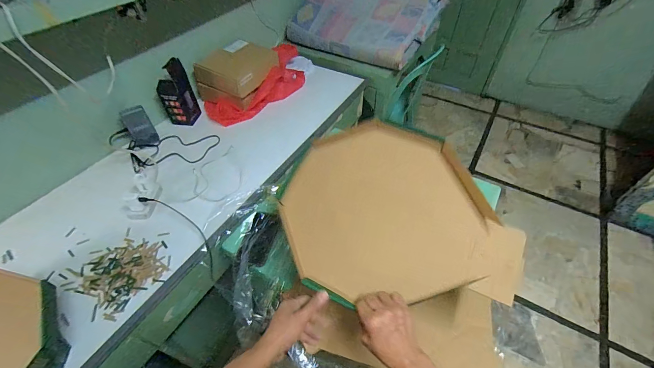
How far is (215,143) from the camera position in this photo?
104.2 centimetres

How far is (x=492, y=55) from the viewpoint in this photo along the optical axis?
2270 millimetres

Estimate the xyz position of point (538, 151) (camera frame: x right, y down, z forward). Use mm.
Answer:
(1495, -227, 2059)

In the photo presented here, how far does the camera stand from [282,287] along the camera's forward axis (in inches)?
27.64

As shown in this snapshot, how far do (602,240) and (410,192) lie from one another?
155.0 centimetres

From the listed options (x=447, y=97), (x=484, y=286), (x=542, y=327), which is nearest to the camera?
(x=484, y=286)

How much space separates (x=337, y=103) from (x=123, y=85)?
0.782m

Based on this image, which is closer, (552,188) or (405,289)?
(405,289)

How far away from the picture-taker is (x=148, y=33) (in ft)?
3.169

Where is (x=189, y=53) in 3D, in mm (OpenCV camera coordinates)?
(-548, -517, 1159)

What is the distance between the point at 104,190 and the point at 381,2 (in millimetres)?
1381

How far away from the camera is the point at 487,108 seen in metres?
2.423

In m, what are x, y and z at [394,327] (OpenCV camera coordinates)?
(0.099, 0.209, 0.426)

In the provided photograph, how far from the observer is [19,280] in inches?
27.59

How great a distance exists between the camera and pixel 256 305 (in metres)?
0.670

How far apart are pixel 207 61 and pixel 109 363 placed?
0.972 metres

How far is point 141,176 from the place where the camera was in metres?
0.859

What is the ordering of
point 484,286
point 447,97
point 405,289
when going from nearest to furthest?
1. point 484,286
2. point 405,289
3. point 447,97

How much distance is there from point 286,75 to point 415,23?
0.647 meters

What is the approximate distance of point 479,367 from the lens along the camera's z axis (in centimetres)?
60.1

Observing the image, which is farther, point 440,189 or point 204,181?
point 204,181

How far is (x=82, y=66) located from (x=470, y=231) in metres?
1.023

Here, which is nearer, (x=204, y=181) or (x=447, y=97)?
(x=204, y=181)
